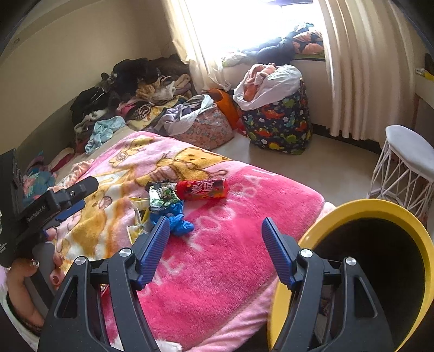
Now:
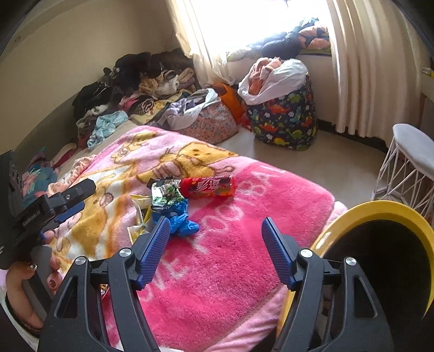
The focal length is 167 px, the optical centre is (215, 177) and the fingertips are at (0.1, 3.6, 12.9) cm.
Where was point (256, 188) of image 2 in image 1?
[248, 190]
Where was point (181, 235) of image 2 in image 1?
[177, 234]
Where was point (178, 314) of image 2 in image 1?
[174, 308]
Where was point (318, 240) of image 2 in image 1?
[304, 237]
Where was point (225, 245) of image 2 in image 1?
[217, 242]
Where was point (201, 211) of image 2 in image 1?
[196, 212]
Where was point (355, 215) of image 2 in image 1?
[343, 213]
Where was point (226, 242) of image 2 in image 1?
[219, 240]
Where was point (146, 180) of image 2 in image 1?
[144, 183]
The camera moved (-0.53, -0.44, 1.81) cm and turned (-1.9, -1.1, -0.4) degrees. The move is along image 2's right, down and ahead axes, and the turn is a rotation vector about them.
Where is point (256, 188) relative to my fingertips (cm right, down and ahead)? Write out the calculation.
In image 1: (248, 190)
Lens distortion: small
Corrected for the turn = (248, 190) rotated by (1.9, 1.1, 0.4) degrees = (251, 185)
Disparity in x = 251 - 256 = -5 px, too small to triangulate
Estimated depth: about 26.6 cm
Right of the camera = (x - centre x) * depth / focal length = (256 - 215) * 26.6 / 167 = 6.5 cm
Down from the camera = (y - centre y) * depth / focal length = (188 - 177) * 26.6 / 167 = 1.8 cm
From the fingertips = (right, down, depth) - fingertips = (6.5, 1.8, 26.6) - (0.1, 3.6, 12.9) = (6.4, -1.8, 13.7) cm
Between the fingers? no
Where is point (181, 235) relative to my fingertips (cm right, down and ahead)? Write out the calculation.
In image 1: (177, 234)
Lens distortion: small
Corrected for the turn = (177, 234) rotated by (1.9, 1.1, 0.4) degrees = (180, 227)
Disparity in y = 227 - 235 = -8 px, too small to triangulate
Estimated depth: about 22.7 cm
Right of the camera: about -4.9 cm
Down from the camera: about 8.3 cm
From the fingertips = (right, down, depth) - fingertips = (-4.9, 8.3, 22.7) - (0.1, 3.6, 12.9) = (-5.0, 4.7, 9.8) cm
Between the fingers? no
